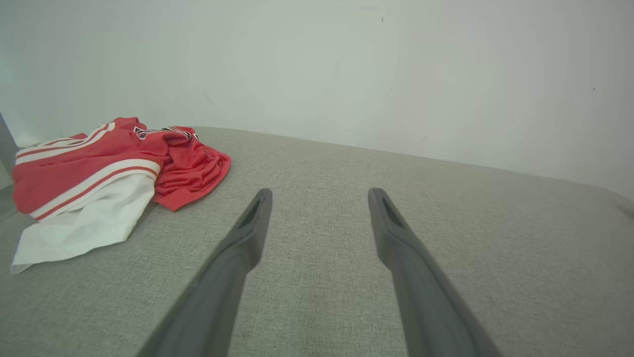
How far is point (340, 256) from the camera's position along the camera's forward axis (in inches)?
9.25

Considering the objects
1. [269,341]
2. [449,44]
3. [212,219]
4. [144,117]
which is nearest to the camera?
[269,341]

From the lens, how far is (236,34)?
55.3cm

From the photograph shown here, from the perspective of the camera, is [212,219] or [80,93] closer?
[212,219]

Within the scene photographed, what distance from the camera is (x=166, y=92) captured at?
62.6 cm

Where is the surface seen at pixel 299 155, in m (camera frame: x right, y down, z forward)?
(-0.029, -0.056, 0.407)

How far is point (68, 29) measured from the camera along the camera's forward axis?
1.821ft

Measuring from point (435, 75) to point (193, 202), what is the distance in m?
0.601

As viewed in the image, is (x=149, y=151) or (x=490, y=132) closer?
(x=149, y=151)

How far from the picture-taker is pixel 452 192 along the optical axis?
1.181ft

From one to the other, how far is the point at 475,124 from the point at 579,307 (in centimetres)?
52.4

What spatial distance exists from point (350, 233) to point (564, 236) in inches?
11.71

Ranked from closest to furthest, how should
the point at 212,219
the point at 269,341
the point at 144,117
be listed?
the point at 269,341 → the point at 212,219 → the point at 144,117

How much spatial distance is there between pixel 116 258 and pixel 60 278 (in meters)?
0.042

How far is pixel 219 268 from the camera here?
0.224 ft

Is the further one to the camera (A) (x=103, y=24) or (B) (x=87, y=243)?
(A) (x=103, y=24)

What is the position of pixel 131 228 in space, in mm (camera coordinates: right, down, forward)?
(-181, 39, 227)

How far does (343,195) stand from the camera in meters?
0.315

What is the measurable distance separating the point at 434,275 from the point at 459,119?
68.3 cm

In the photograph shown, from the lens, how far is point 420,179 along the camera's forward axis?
38.1 cm

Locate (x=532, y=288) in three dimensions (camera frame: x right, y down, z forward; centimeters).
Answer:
(21.7, 10.2, 23.0)

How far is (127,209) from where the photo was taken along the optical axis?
0.232 metres

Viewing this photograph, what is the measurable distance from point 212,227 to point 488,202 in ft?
1.240
